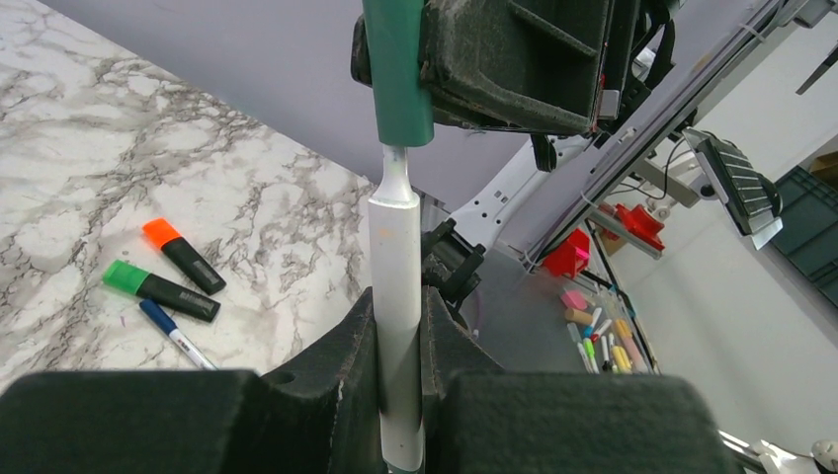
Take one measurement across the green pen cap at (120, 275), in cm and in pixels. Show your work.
Physical size ≈ 3.3 cm
Opposite edges: (107, 270), (142, 284)
Size in pixels = sqrt((142 - 107)^2 + (284 - 270)^2) = 38 px
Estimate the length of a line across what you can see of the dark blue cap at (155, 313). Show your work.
Physical size ≈ 4.1 cm
Opposite edges: (142, 300), (172, 330)
Size in pixels = sqrt((172 - 142)^2 + (330 - 300)^2) = 42 px
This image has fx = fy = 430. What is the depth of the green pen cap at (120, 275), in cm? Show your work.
Distance from the camera = focal length * physical size / size in pixels = 430 * 3.3 / 38 = 37.3 cm
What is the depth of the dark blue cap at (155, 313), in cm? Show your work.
Distance from the camera = focal length * physical size / size in pixels = 430 * 4.1 / 42 = 42.0 cm
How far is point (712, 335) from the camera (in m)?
2.364
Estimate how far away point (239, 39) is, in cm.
69.5
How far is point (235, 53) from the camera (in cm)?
70.8
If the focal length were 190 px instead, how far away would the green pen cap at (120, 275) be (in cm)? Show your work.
Distance from the camera = focal length * physical size / size in pixels = 190 * 3.3 / 38 = 16.5 cm
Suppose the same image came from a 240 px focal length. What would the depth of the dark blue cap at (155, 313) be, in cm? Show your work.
Distance from the camera = focal length * physical size / size in pixels = 240 * 4.1 / 42 = 23.4 cm
